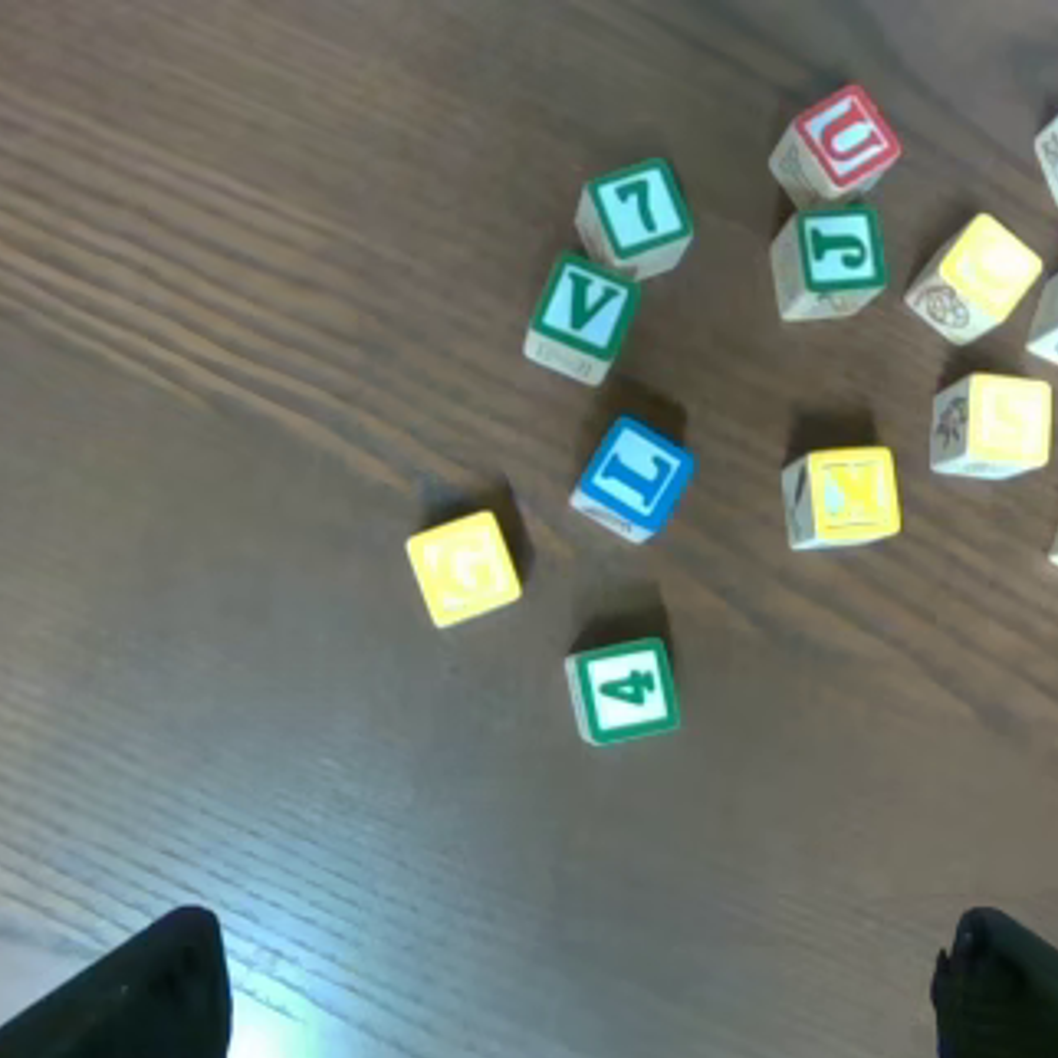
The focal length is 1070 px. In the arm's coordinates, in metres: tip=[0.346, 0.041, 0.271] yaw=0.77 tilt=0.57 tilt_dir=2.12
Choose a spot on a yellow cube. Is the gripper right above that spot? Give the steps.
Yellow cube: at (455, 553)
Spot straight below the gripper: (461, 768)
Gap right in the picture ≈ -0.005 m
Gap up in the picture ≈ 0.070 m
Picture right, in the arm's axes = (cos(yaw), sin(yaw)) = (cos(0.77), sin(0.77)) = (0.718, 0.696)
Picture up, in the arm's axes = (-sin(yaw), cos(yaw)) = (-0.696, 0.718)
Move = gap right · picture right + gap up · picture up = -0.005 · (0.718, 0.696) + 0.070 · (-0.696, 0.718) = (-0.052, 0.047) m
Goal = tip + move = (0.346, 0.041) + (-0.052, 0.047) = (0.294, 0.088) m
Distance to move = √((-0.052)² + 0.047²) = 0.070 m
Lined up (within 0.02 m)? 0.070 ≥ 0.02, so no
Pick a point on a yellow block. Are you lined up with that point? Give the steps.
Yellow block: at (987, 267)
Spot straight below the gripper: (461, 768)
Gap right in the picture ≈ 0.180 m
Gap up in the picture ≈ 0.175 m
Picture right, in the arm's axes = (cos(yaw), sin(yaw)) = (cos(0.77), sin(0.77)) = (0.718, 0.696)
Picture up, in the arm's axes = (-sin(yaw), cos(yaw)) = (-0.696, 0.718)
Move = gap right · picture right + gap up · picture up = 0.180 · (0.718, 0.696) + 0.175 · (-0.696, 0.718) = (0.007, 0.251) m
Goal = tip + move = (0.346, 0.041) + (0.007, 0.251) = (0.353, 0.292) m
Distance to move = √(0.007² + 0.251²) = 0.251 m
Lined up (within 0.02 m)? 0.251 ≥ 0.02, so no
